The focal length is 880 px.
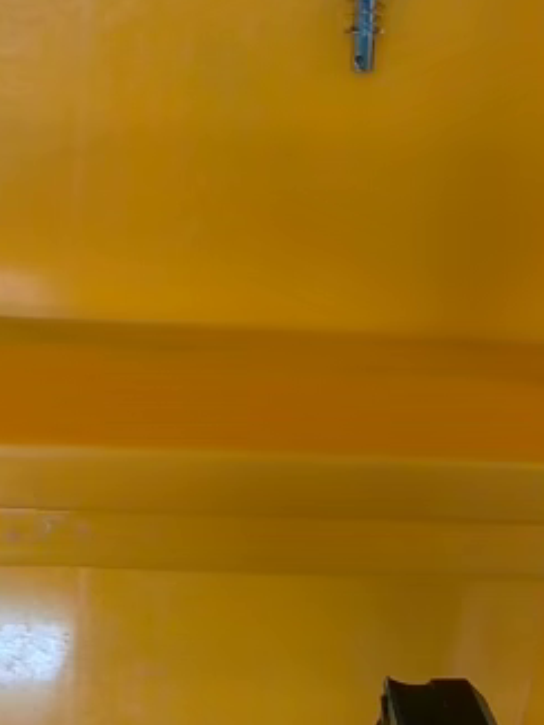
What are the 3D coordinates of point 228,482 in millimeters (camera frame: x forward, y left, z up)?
(189, 10, -25)

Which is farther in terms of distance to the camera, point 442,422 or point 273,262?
point 273,262

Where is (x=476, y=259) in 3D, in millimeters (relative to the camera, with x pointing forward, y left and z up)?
(247, -56, 29)

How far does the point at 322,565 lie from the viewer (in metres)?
0.201

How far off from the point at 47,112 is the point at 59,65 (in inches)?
0.48

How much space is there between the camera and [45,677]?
27.9 centimetres

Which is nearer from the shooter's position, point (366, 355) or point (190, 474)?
point (190, 474)

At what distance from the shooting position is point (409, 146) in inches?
9.17

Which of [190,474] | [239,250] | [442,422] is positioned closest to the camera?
[190,474]

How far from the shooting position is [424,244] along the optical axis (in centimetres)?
24.4

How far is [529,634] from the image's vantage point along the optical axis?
0.970 ft

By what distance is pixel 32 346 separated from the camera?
22.5 centimetres

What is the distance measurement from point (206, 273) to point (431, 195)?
0.064 metres

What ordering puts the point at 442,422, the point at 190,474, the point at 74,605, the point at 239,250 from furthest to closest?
the point at 74,605
the point at 239,250
the point at 442,422
the point at 190,474

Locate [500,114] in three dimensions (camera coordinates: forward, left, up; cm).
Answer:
(23.3, -6.0, 6.6)

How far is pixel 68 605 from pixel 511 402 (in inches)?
5.73

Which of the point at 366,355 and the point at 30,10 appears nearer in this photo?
the point at 30,10

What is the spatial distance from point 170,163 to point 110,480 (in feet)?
0.287

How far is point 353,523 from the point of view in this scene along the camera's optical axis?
0.198 meters

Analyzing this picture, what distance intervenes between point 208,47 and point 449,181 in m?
0.074

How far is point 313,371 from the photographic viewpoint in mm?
231

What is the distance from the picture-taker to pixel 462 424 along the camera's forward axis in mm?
211

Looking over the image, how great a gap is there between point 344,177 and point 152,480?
0.099 metres
